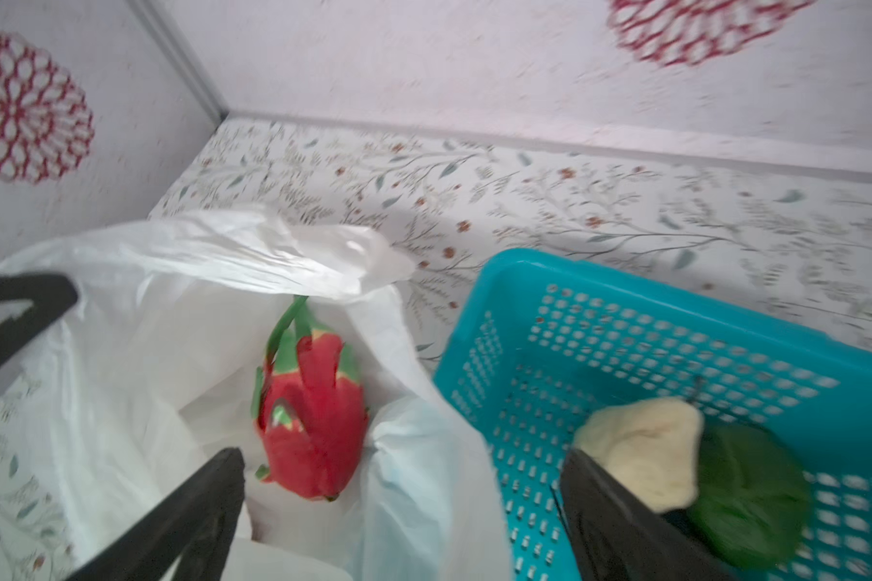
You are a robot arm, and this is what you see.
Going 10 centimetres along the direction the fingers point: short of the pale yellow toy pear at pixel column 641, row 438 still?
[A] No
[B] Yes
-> [A]
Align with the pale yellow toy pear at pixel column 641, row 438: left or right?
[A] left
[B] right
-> [B]
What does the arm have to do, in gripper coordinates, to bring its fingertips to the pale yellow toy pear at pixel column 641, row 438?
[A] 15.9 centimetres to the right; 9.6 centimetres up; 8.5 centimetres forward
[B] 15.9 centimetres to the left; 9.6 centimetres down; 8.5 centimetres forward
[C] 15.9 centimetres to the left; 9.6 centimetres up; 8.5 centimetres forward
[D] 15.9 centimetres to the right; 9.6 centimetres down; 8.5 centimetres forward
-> [D]
